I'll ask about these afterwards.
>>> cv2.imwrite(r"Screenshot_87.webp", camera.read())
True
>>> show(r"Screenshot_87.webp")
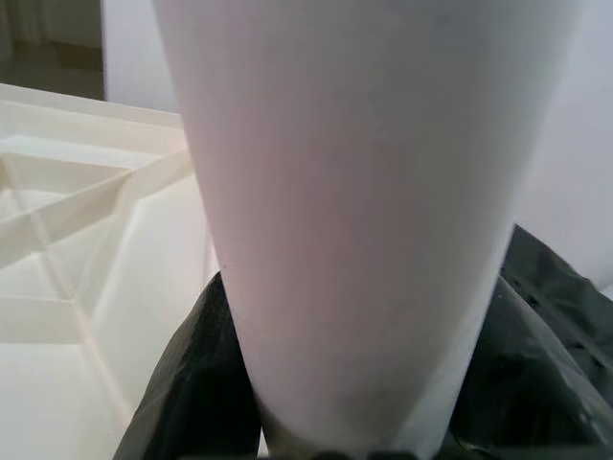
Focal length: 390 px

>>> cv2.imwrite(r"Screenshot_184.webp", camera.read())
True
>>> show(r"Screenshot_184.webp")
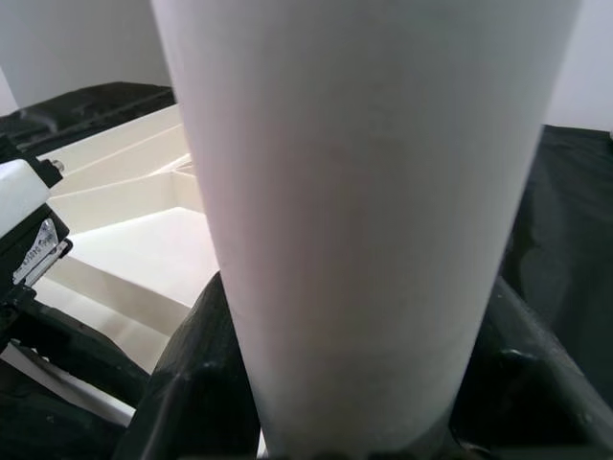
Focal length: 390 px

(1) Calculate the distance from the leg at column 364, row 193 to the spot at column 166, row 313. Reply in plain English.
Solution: Looks like 215 mm.
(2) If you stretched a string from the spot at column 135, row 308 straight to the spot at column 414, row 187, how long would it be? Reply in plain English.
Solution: roughly 241 mm
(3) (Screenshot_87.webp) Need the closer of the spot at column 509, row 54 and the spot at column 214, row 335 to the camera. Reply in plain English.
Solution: The spot at column 509, row 54 is closer to the camera.
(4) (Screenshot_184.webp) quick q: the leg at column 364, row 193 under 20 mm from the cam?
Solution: No.
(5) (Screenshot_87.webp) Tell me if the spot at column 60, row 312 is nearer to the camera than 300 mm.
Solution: Yes.
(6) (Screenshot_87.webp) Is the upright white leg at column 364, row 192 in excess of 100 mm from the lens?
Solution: No.
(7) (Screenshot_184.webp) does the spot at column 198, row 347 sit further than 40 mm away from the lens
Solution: Yes.
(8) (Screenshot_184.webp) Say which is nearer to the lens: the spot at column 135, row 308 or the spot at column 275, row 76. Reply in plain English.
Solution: That would be the spot at column 275, row 76.
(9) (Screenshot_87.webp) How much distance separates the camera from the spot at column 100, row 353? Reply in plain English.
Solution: Looks like 180 mm.
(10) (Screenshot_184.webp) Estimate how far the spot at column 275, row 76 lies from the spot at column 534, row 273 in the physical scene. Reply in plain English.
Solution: I'd say 220 mm.
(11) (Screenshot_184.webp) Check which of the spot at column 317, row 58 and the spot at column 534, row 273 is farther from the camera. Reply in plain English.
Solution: My answer is the spot at column 534, row 273.
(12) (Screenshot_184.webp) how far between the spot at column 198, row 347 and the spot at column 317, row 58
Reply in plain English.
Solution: Around 45 mm.
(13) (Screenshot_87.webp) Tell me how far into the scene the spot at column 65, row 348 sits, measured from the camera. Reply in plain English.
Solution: I'd estimate 179 mm.
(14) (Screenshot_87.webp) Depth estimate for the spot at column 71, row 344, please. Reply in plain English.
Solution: Roughly 181 mm from the viewpoint.
